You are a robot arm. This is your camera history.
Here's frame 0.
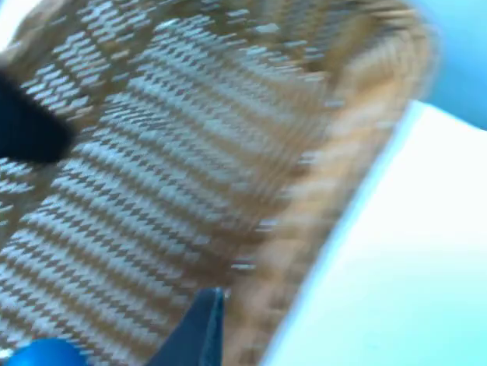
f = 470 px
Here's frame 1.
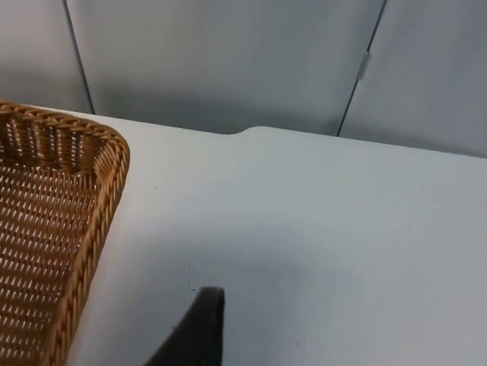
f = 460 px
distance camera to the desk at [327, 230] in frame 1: 0.609 m
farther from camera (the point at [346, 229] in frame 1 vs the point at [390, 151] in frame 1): the point at [390, 151] in frame 1
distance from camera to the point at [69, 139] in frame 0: 0.270 m
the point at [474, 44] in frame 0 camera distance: 0.493 m
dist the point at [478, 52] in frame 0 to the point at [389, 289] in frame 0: 0.266 m
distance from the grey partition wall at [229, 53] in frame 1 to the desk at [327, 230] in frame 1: 0.277 m
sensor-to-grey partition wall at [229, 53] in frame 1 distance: 0.646 m
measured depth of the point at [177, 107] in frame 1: 0.740 m
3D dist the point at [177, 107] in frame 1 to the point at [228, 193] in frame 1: 0.196 m
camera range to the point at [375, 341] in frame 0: 0.422 m
